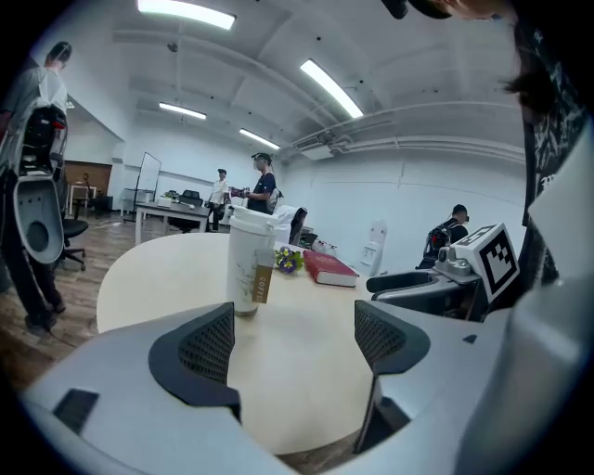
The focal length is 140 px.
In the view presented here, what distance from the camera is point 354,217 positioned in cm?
314.7

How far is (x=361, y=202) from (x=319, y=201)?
1.29m

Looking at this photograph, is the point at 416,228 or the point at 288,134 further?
the point at 288,134

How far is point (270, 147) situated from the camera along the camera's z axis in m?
4.54

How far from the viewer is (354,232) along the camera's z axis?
3.10 m

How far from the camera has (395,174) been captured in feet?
8.18

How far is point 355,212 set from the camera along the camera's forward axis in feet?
10.31

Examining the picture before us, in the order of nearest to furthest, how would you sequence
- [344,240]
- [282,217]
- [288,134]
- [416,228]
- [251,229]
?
[251,229] → [282,217] → [416,228] → [344,240] → [288,134]

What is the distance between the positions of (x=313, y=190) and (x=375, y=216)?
215.1 centimetres

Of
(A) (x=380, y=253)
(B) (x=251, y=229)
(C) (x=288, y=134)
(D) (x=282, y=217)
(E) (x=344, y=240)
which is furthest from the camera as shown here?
(C) (x=288, y=134)

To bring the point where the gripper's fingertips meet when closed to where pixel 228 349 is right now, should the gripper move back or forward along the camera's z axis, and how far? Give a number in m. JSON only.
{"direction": "back", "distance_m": 0.040}

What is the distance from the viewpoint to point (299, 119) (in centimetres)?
310.5

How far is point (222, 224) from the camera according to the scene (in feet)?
15.50

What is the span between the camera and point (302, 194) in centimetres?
461.5

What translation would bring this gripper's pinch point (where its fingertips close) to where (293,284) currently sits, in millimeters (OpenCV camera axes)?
(-19, 102, 328)

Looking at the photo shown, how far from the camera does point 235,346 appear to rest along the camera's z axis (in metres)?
0.17

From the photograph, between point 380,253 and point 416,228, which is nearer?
point 416,228

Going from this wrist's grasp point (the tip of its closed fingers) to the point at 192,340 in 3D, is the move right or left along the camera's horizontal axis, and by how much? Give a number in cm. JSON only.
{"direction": "left", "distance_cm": 5.3}

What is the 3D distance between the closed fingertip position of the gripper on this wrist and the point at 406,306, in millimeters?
107

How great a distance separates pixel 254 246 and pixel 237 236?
3.3cm

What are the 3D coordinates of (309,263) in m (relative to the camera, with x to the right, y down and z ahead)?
(0.052, 0.116, 0.579)

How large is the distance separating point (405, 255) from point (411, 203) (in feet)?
3.32

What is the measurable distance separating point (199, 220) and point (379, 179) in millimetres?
3418

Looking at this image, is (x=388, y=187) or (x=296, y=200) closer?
(x=388, y=187)

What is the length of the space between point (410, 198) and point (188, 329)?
3.25 meters

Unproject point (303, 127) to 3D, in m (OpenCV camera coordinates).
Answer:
(0.195, -3.122, 3.431)

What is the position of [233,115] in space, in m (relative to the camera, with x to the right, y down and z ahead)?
(-1.801, -3.427, 3.039)
